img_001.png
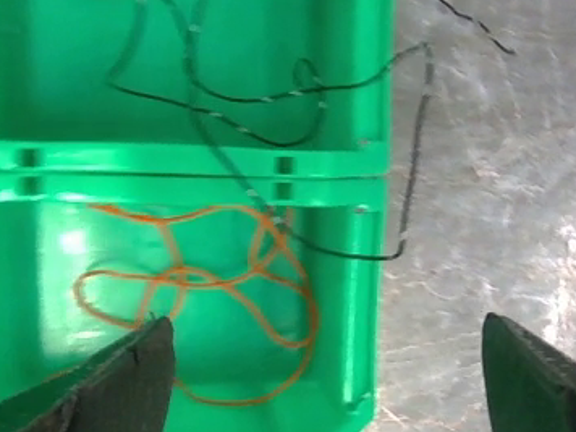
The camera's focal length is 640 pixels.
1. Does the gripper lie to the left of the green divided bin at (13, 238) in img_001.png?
no
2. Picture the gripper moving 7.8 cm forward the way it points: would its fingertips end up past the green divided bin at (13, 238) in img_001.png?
no
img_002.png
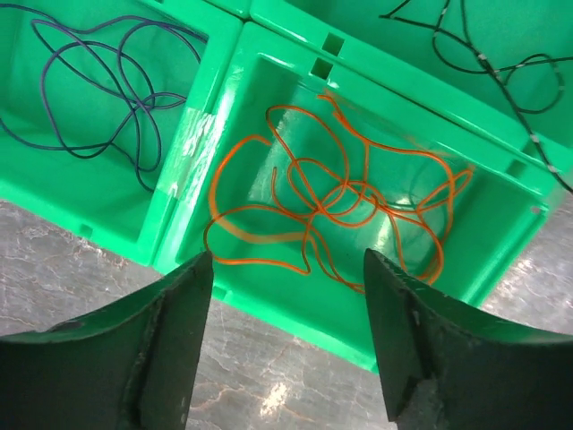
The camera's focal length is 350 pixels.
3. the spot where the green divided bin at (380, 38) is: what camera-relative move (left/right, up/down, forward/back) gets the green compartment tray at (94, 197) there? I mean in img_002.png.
right 15.7 cm, then up 9.2 cm, then forward 1.3 cm
